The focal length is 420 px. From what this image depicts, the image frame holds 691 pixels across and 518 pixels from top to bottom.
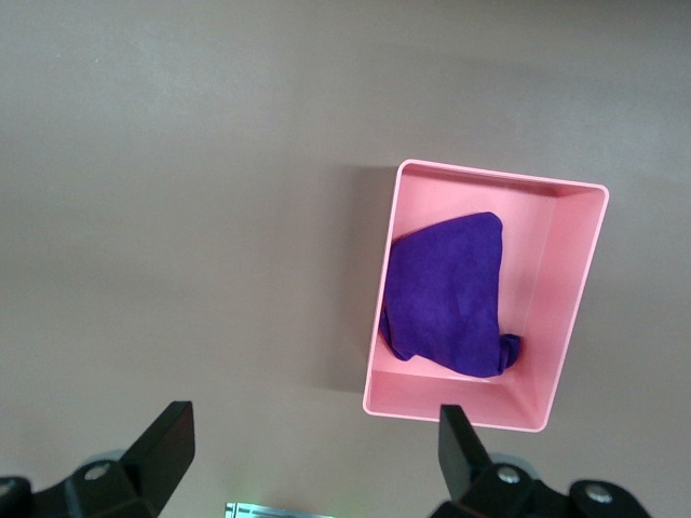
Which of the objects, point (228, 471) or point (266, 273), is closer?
point (266, 273)

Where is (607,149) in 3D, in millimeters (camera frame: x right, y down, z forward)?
(345, -148, 551)

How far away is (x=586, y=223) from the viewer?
495mm

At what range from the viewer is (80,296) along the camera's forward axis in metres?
0.60

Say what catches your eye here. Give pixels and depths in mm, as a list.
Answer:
- cloth (449, 297): 571 mm
- pink bin (566, 292): 520 mm

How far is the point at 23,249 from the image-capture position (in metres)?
0.58

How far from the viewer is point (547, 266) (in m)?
0.57

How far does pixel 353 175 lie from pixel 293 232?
4.47 inches

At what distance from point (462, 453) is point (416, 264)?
459 millimetres

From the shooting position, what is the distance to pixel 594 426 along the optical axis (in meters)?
0.65

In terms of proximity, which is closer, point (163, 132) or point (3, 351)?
point (163, 132)

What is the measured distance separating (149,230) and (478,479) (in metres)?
0.57

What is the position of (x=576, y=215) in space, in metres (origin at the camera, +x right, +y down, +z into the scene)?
(0.285, -0.057, 0.519)

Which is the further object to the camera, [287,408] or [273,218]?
[287,408]

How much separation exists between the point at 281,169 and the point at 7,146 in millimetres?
366

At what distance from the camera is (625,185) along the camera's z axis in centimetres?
56.2

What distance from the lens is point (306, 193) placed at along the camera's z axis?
56.5 cm

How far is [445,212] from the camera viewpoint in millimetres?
571
